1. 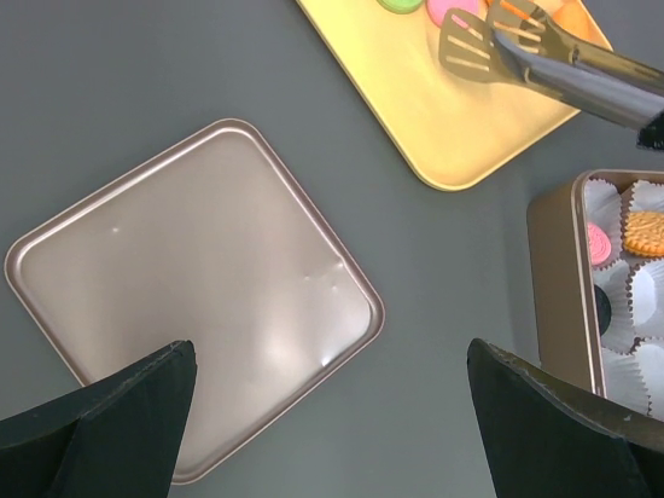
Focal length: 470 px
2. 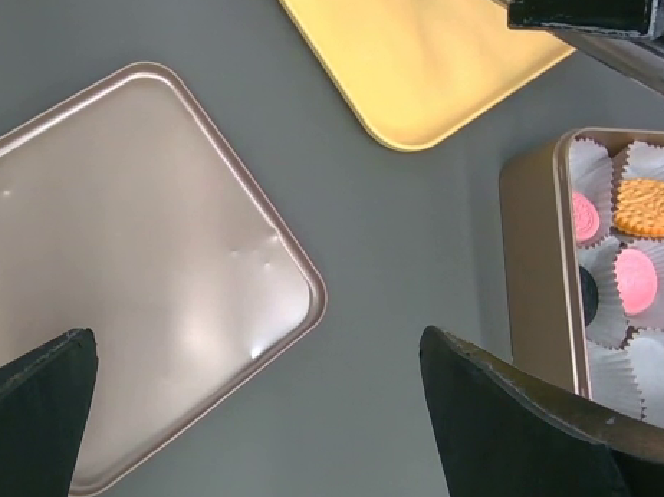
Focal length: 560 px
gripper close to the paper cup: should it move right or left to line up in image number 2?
Right.

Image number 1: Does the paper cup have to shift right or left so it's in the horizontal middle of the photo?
Left.

